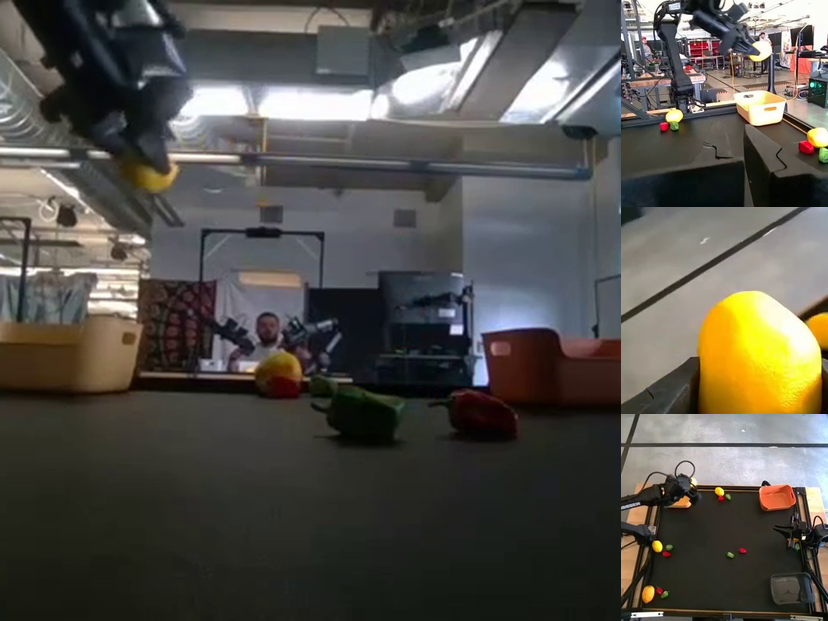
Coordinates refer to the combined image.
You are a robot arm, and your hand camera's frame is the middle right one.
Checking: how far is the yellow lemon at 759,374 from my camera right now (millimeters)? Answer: 83mm
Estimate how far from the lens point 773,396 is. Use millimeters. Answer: 81mm
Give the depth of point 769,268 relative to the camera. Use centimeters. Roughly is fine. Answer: 173cm
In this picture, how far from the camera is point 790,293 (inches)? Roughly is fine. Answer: 61in
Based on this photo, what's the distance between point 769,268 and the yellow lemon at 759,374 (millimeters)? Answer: 1698mm
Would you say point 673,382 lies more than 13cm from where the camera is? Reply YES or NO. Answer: NO
